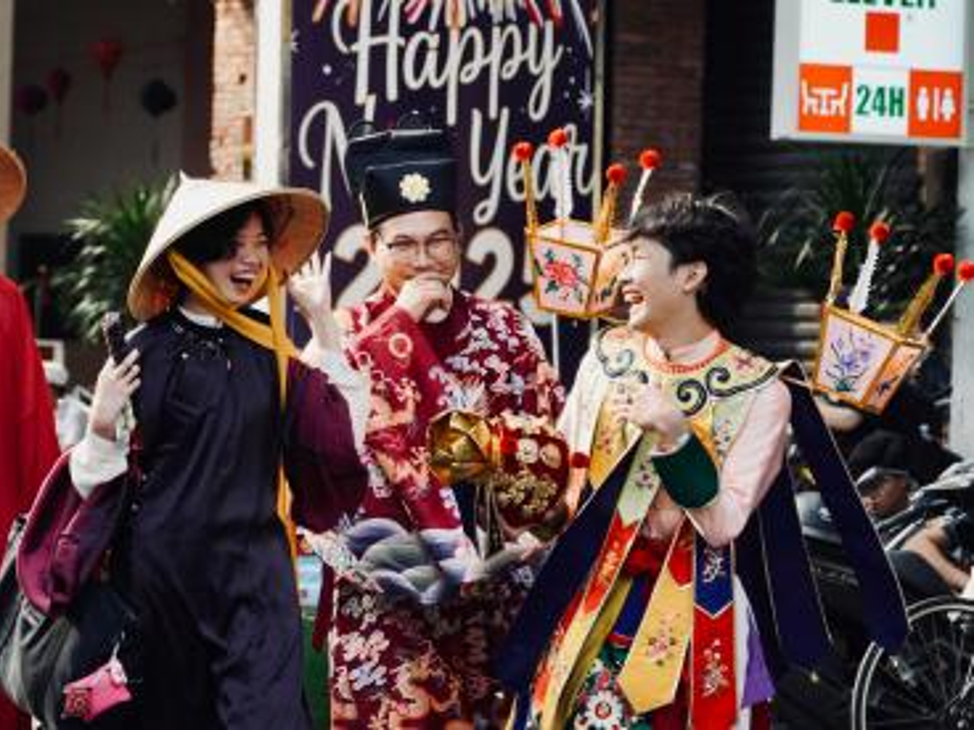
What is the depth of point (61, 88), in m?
24.23
